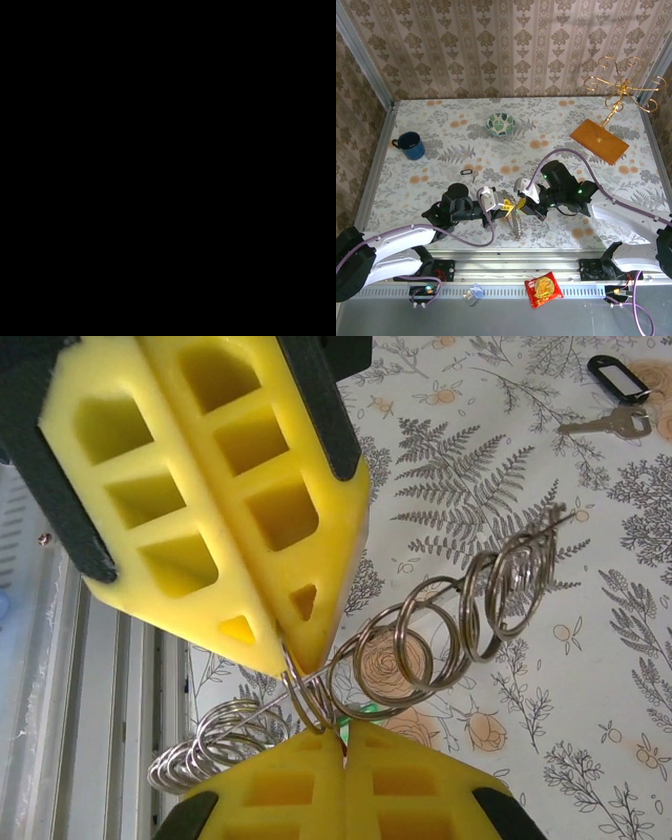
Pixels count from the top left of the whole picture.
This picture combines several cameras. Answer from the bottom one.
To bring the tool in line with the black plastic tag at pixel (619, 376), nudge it right.
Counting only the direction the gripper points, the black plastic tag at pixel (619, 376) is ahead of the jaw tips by 23.0 cm.
